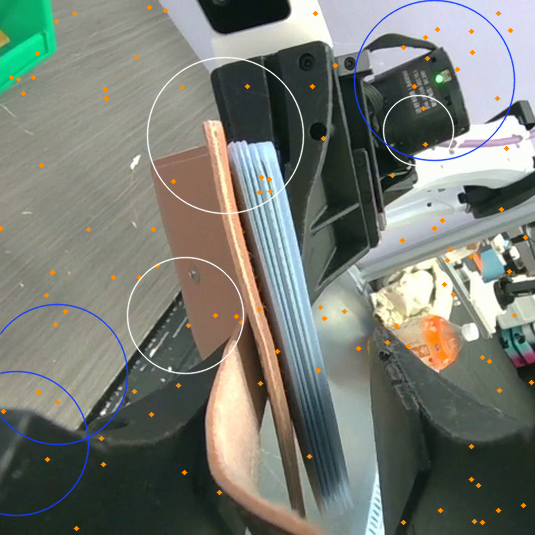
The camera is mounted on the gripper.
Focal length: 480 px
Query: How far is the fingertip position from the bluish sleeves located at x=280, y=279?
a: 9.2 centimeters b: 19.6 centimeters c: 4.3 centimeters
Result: c
